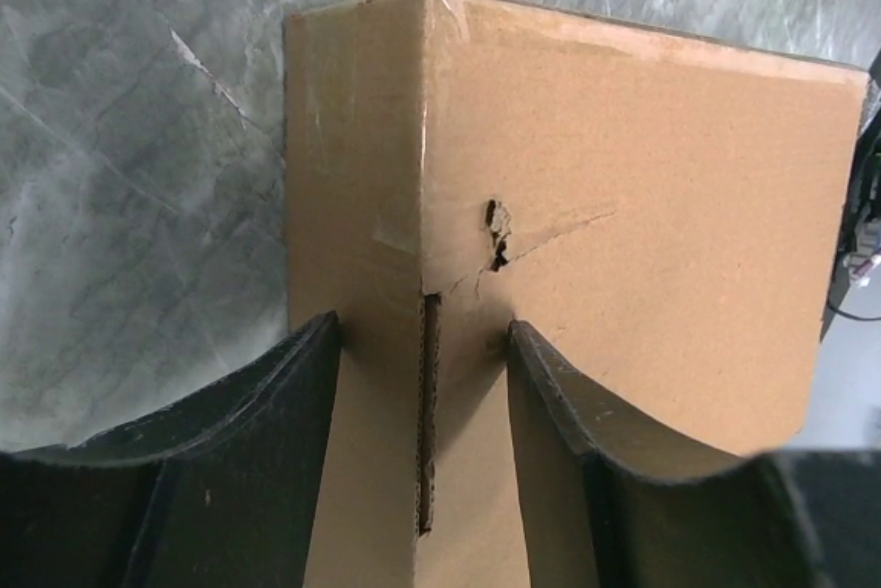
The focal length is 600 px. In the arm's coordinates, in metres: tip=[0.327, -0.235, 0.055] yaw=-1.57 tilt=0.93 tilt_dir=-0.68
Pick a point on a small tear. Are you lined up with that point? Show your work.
Small tear: at (496, 230)
Spot straight below the gripper: (420, 332)
Error right in the picture ≈ 0.008 m
Error up in the picture ≈ 0.027 m
Picture right, in the arm's axes = (cos(yaw), sin(yaw)) = (cos(-1.57), sin(-1.57)) = (0.001, -1.000)
Picture up, in the arm's axes = (-sin(yaw), cos(yaw)) = (1.000, 0.001)
Move = error right × picture right + error up × picture up = 0.008 × (0.001, -1.000) + 0.027 × (1.000, 0.001) = (0.027, -0.008) m
New position = tip + move = (0.327, -0.235) + (0.027, -0.008) = (0.354, -0.243) m
Distance to move = √(0.027² + (-0.008)²) = 0.028 m
Lined up (within 0.02 m)? 0.028 ≥ 0.02, so no
